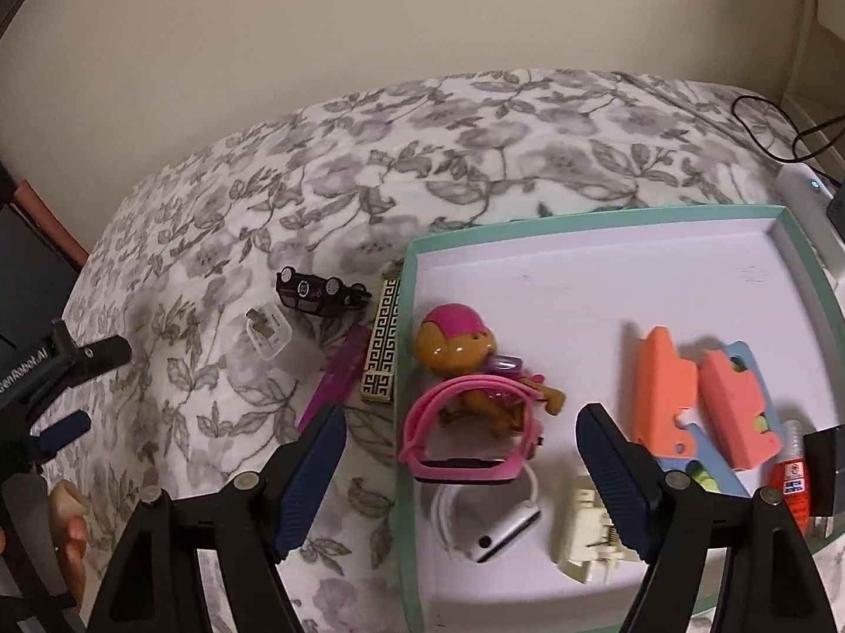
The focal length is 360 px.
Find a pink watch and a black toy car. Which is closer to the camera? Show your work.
Pink watch: at (454, 469), depth ≈ 14.3 cm
Black toy car: at (315, 295), depth ≈ 22.3 cm
Depths: 14.3 < 22.3
Closer to the camera: pink watch
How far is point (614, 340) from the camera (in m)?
0.195
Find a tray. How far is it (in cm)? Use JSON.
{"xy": [569, 293], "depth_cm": 21.5}
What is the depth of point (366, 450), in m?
0.195
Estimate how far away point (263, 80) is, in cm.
41.0
